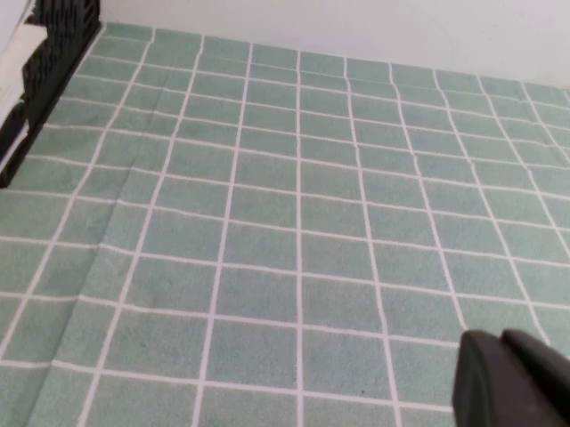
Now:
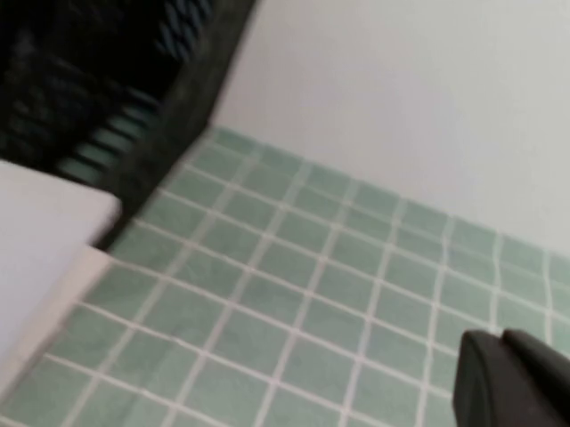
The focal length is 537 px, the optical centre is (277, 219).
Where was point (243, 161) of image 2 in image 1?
[147, 33]
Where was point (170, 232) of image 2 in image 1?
[94, 87]
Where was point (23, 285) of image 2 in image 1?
out of view
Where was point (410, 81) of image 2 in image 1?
out of view
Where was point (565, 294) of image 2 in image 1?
[458, 83]
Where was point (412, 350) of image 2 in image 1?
[337, 134]
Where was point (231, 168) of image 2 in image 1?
[137, 39]
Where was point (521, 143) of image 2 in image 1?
out of view
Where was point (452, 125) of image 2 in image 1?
out of view
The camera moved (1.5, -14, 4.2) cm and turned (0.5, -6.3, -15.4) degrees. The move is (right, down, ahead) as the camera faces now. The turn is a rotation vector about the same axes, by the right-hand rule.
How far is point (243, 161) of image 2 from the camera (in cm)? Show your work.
Same point in image 1: (147, 33)
Lens distortion: small
Without the rotation = (147, 33) rotated by (-0.5, 6.3, 15.4) degrees = (260, 21)
Disparity in y = 21 - 161 = -140 px
Pixels from centre = 21 - 219 = -198 px
Depth = (focal length × move down - pixels from centre × move ahead) / disparity = (537 × (-14) - (-198) × 4.2) / (-140) = (-7518 - (-831.6)) / (-140) = -6686.4 / (-140) = 47.8 cm
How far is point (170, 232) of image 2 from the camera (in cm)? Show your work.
Same point in image 1: (94, 87)
Lens distortion: small
Without the rotation = (94, 87) rotated by (-0.5, 6.3, 15.4) degrees = (197, 61)
Disparity in y = 61 - 232 = -171 px
Pixels from centre = 61 - 219 = -158 px
Depth = (focal length × move down - pixels from centre × move ahead) / disparity = (537 × (-14) - (-158) × 4.2) / (-171) = (-7518 - (-663.6)) / (-171) = -6854.4 / (-171) = 40.1 cm
